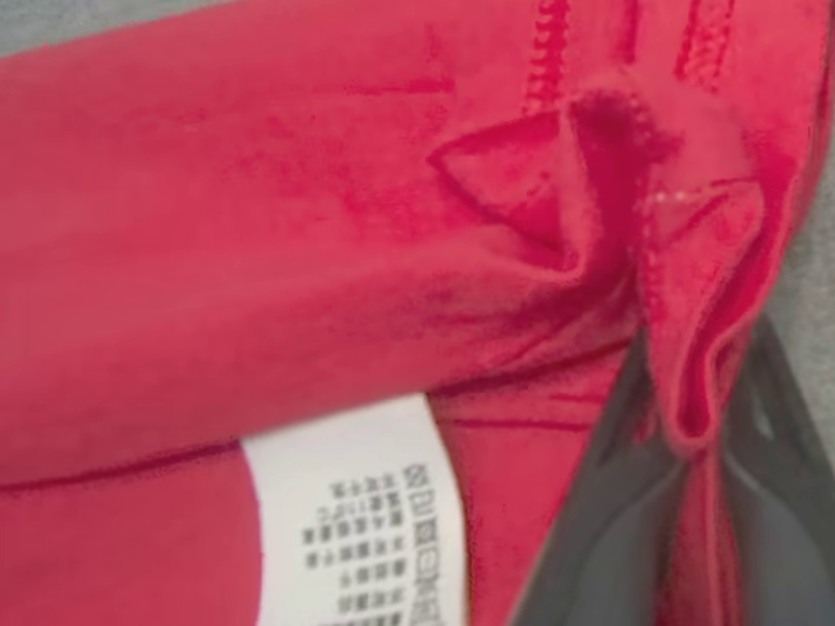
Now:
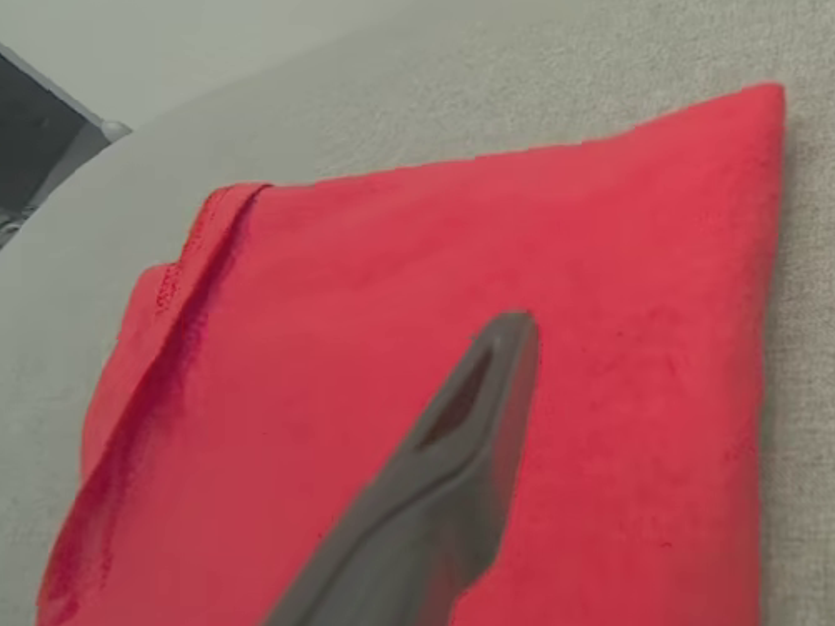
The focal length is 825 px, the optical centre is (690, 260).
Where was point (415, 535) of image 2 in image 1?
on the gripper
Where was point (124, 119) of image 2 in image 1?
out of view
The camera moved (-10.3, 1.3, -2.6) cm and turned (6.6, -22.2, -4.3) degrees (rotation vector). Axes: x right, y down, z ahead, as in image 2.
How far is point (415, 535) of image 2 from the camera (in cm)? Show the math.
Same point in image 1: it moves with the camera, so can't triangulate
Depth ≈ 7.5 cm
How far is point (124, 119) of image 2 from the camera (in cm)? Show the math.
Same point in image 1: out of view, so can't triangulate
Depth ≈ 110.2 cm
